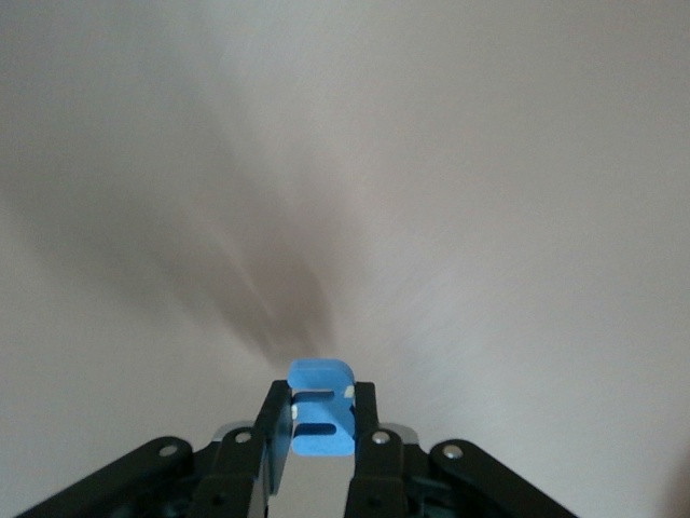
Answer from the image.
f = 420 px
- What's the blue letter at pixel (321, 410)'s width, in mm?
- 21 millimeters
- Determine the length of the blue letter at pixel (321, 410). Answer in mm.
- 36 millimeters
